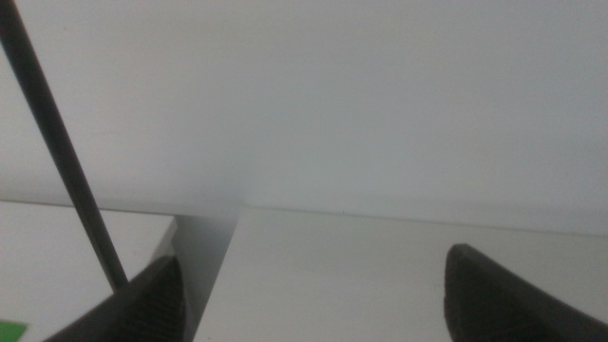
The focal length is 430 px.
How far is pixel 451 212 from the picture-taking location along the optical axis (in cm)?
65.2

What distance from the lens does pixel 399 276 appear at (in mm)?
573

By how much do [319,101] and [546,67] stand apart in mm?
277

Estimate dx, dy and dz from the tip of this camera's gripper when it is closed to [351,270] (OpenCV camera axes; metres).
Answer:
(0.054, 0.104, 0.466)

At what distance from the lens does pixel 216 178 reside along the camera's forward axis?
66.3cm

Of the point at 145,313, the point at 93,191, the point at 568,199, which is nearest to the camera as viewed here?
the point at 145,313

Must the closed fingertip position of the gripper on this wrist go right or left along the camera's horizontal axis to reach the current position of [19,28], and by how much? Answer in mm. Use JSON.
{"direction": "left", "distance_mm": 202}

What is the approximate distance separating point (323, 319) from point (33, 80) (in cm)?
39.1

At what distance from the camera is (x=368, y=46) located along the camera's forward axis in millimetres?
525

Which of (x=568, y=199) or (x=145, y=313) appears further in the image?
(x=568, y=199)

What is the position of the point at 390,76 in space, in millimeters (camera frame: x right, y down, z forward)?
(104, -122, 543)

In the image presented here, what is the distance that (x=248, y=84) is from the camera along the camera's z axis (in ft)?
1.866

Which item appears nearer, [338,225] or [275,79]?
[275,79]

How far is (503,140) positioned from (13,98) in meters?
0.690

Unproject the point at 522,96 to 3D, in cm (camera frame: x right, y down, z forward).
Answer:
(26.7, -9.6, 53.9)

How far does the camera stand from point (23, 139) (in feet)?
2.180

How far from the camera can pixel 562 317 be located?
0.256 feet

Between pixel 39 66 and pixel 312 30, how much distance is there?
30.4 centimetres

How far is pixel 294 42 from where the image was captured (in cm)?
53.2

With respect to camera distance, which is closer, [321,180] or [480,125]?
[480,125]

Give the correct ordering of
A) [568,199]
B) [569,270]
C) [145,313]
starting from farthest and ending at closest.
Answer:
[568,199], [569,270], [145,313]

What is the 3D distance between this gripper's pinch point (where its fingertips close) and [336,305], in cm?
44.4

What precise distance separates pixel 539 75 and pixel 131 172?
1.926 ft

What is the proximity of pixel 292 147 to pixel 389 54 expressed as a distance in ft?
0.613

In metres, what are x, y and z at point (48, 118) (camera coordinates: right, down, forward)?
(-0.196, -0.041, 0.326)

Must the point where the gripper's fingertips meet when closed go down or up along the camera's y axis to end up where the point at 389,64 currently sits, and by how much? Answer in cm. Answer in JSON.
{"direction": "up", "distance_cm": 16.4}

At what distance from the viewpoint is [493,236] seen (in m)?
0.624
